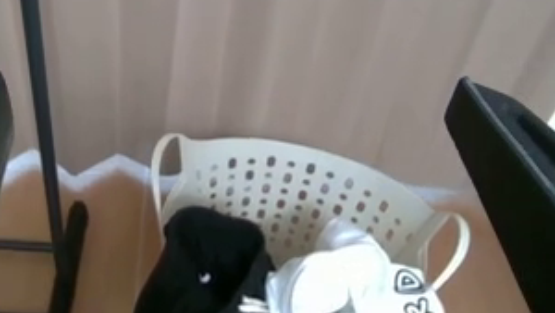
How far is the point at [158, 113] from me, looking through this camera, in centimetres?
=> roughly 122 cm
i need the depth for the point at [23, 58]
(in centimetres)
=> roughly 112 cm
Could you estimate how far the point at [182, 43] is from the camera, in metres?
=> roughly 1.09 m
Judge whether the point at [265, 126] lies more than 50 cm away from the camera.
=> yes
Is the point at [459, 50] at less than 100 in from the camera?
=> yes
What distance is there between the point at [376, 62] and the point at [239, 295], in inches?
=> roughly 24 in
